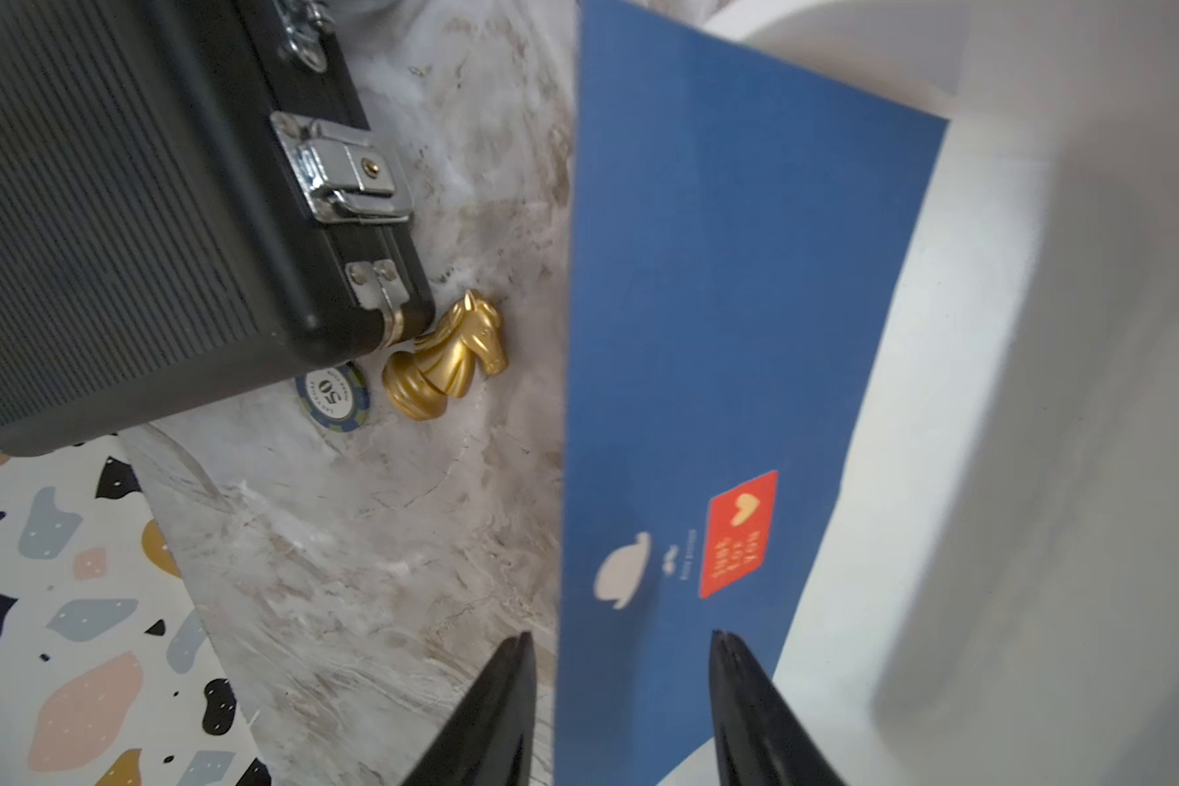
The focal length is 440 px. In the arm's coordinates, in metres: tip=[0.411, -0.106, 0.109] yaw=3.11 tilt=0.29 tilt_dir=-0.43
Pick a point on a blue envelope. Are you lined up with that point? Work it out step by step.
Blue envelope: at (754, 173)
Spot straight below the gripper: (688, 452)
Error right in the picture ≈ 0.018 m
Error up in the picture ≈ 0.090 m
Picture right, in the arm's axes = (cos(yaw), sin(yaw)) = (cos(3.11), sin(3.11)) = (-1.000, 0.032)
Picture up, in the arm's axes = (-sin(yaw), cos(yaw)) = (-0.032, -1.000)
Move = error right × picture right + error up × picture up = 0.018 × (-1.000, 0.032) + 0.090 × (-0.032, -1.000) = (-0.021, -0.089) m
Target = tip + move = (0.411, -0.106) + (-0.021, -0.089) = (0.390, -0.195) m
Distance to move = √((-0.021)² + (-0.089)²) = 0.091 m
Lined up (within 0.02 m)? 0.091 ≥ 0.02, so no
